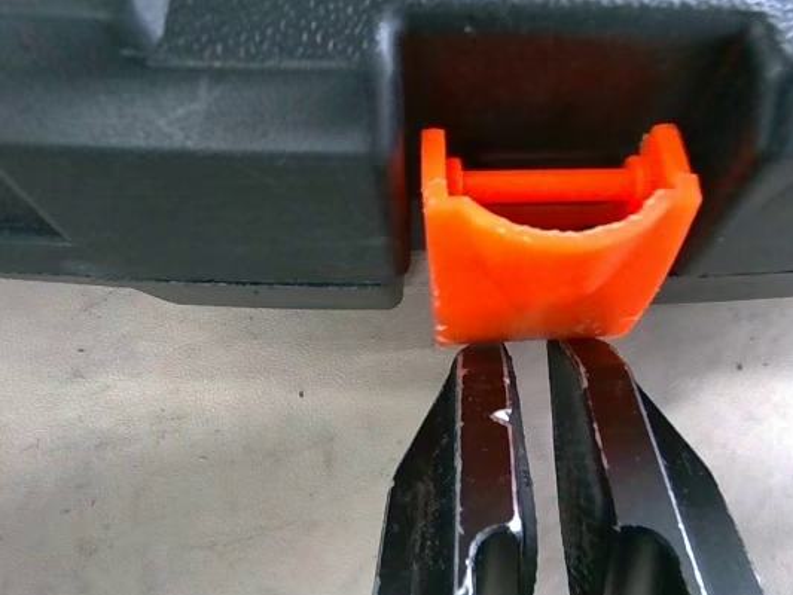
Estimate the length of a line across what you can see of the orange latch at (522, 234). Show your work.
Real span: about 2.8 cm
Opposite edges: (424, 236), (687, 231)
Span in pixels = sqrt((687 - 424)^2 + (236 - 231)^2) = 263 px
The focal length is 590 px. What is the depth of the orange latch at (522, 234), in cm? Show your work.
Distance = focal length * real span / span in pixels = 590 * 2.8 / 263 = 6.3 cm
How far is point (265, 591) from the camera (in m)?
0.099
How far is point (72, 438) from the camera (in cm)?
10.3
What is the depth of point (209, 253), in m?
0.071
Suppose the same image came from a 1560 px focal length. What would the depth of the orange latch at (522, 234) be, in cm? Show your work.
Distance = focal length * real span / span in pixels = 1560 * 2.8 / 263 = 16.6 cm
